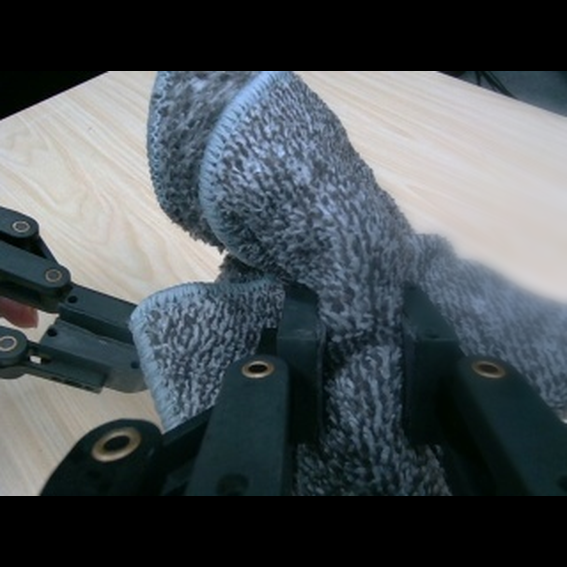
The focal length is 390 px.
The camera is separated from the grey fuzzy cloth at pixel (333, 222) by 3.2 inches.
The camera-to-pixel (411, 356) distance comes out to 2.9 inches.
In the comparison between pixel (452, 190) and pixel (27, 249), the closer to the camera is pixel (27, 249).
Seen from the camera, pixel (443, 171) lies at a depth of 12.1 inches.
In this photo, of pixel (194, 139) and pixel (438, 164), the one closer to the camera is pixel (194, 139).
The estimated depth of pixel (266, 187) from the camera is 3.2 inches.
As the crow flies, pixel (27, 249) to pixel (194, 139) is 3.9 inches.
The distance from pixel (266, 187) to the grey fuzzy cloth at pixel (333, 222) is 0.6 inches.
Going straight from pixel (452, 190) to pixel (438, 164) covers 1.3 inches.
